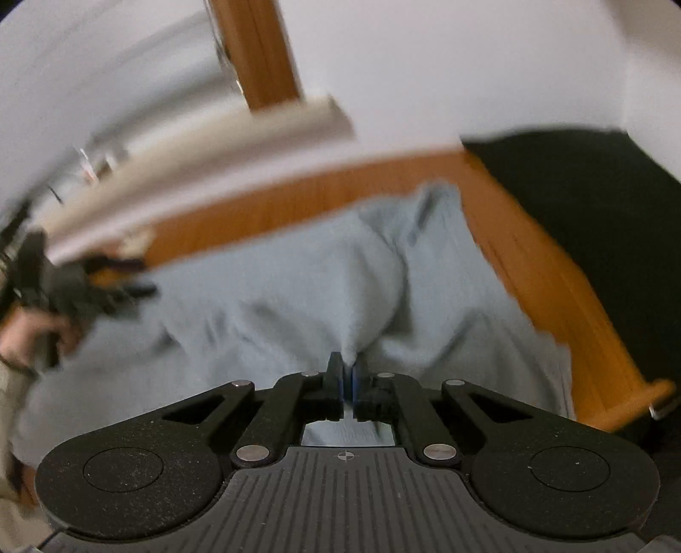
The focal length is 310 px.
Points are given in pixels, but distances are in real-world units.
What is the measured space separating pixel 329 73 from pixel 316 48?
0.043 m

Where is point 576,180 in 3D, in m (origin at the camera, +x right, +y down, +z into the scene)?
(0.238, -0.106, 0.259)

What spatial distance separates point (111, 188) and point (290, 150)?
36.1cm

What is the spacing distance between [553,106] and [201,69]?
57.9 centimetres

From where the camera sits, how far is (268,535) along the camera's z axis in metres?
0.036

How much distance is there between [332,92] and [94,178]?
426mm

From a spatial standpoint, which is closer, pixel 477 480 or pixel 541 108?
pixel 477 480

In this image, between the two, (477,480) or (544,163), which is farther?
(544,163)

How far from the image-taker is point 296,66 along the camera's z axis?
358 millimetres

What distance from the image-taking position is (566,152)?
29.8 centimetres

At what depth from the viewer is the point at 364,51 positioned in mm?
351

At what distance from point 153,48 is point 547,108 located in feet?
2.174

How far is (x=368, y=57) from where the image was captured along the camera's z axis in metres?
0.358

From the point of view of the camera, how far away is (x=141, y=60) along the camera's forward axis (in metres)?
0.356

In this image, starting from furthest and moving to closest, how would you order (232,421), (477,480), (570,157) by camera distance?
(570,157) > (232,421) > (477,480)

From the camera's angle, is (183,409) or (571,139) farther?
(571,139)

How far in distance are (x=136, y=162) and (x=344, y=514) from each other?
534mm

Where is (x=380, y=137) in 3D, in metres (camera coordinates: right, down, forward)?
(0.046, -0.215, 0.441)

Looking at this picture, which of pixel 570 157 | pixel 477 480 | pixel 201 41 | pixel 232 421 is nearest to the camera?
pixel 477 480

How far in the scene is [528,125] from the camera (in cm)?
41.4

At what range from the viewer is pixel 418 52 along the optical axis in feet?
1.151

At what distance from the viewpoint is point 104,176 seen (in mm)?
397

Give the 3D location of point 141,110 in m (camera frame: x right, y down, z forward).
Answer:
(-0.377, -0.311, 0.424)
